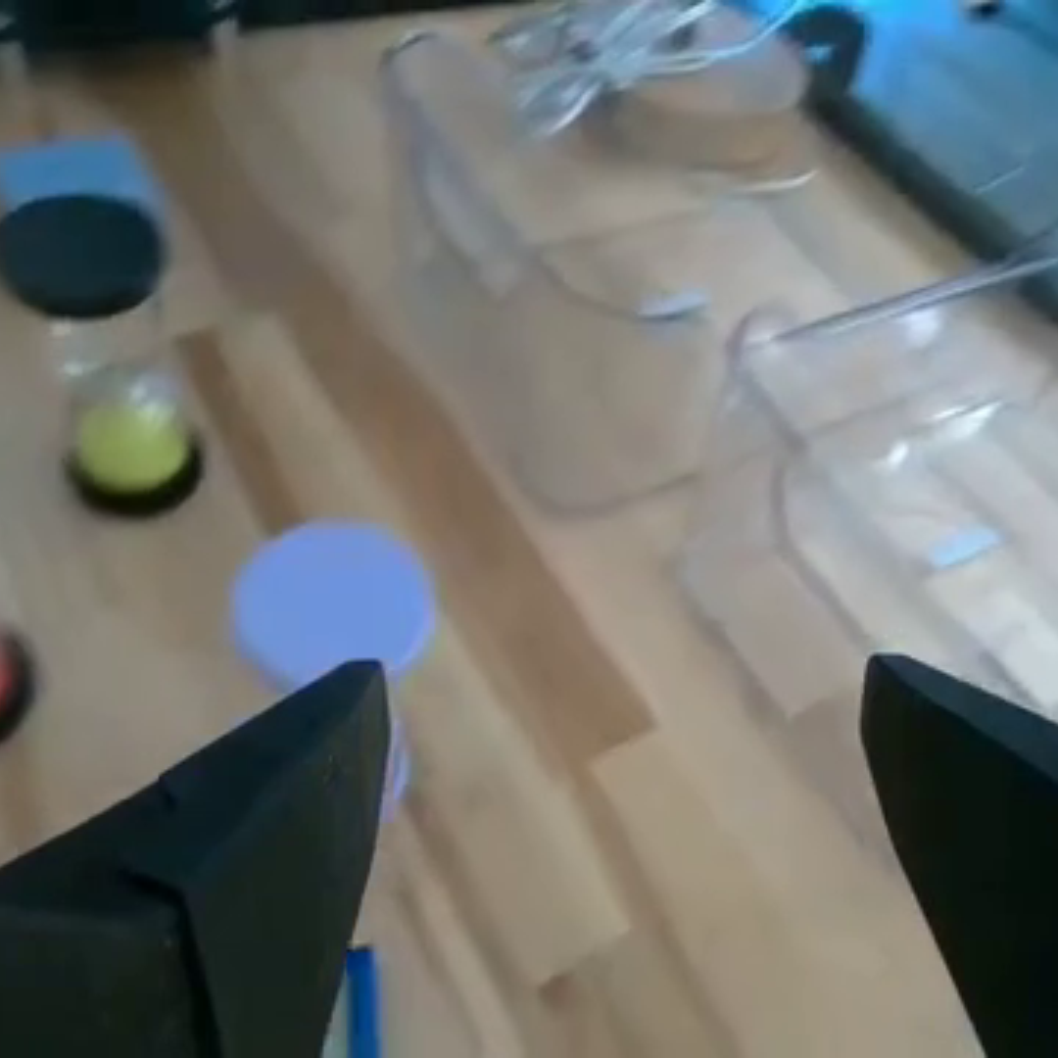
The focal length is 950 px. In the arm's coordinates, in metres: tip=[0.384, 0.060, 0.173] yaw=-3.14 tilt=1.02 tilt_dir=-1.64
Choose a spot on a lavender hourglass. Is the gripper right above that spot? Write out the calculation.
Lavender hourglass: pixel (330, 601)
Where the gripper would land: (516, 1015)
Gap right in the image ≈ -0.052 m
Gap up in the image ≈ 0.065 m
Image right, in the arm's axes = (cos(yaw), sin(yaw)) = (cos(-3.14), sin(-3.14)) = (-1.000, -0.002)
Image up, in the arm's axes = (-sin(yaw), cos(yaw)) = (0.002, -1.000)
Move = gap right × image right + gap up × image up = -0.052 × (-1.000, -0.002) + 0.065 × (0.002, -1.000) = (0.052, -0.065) m
Target = tip + move = (0.384, 0.060) + (0.052, -0.065) = (0.436, -0.005) m
Distance to move = √(0.052² + (-0.065)²) = 0.083 m
Lined up (within 0.02 m)? 0.083 ≥ 0.02, so no
